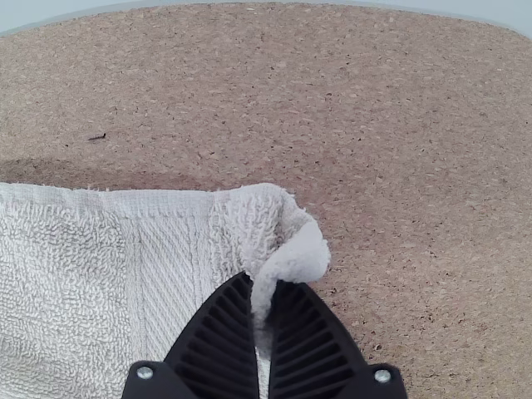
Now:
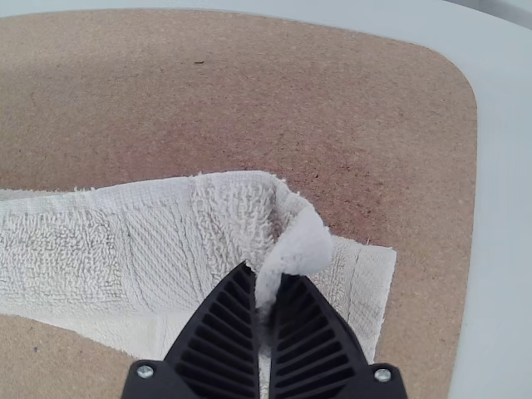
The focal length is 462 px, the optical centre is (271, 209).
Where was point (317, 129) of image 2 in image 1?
[365, 248]
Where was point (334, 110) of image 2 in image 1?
[389, 197]
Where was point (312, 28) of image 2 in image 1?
[307, 10]
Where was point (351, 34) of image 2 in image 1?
[383, 14]
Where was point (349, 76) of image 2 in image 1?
[402, 110]
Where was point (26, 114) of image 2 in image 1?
out of view
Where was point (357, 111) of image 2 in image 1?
[430, 191]
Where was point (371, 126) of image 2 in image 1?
[458, 218]
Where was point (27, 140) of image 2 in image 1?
out of view
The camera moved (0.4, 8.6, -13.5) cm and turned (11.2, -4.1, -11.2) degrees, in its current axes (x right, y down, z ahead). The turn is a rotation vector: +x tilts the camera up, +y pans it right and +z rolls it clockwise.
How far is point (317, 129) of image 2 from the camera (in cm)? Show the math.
In image 1: (365, 248)
Lens distortion: small
Corrected for the turn = (365, 248) rotated by (-11.2, 4.1, 11.2) degrees = (385, 365)
Shift in y = 365 - 129 = 236 px
Pixels from centre = 365 - 209 = 156 px
Depth = (focal length · move down - pixels from centre · move ahead) / shift = (462 · 8.6 - 156 · (-13.5)) / 236 = (3973.2 - (-2106)) / 236 = 6079.2 / 236 = 25.8 cm
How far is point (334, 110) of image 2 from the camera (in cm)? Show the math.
In image 1: (389, 197)
Lens distortion: small
Corrected for the turn = (389, 197) rotated by (-11.2, 4.1, 11.2) degrees = (419, 316)
Shift in y = 316 - 110 = 206 px
Pixels from centre = 316 - 209 = 107 px
Depth = (focal length · move down - pixels from centre · move ahead) / shift = (462 · 8.6 - 107 · (-13.5)) / 206 = (3973.2 - (-1444.5)) / 206 = 5417.7 / 206 = 26.3 cm
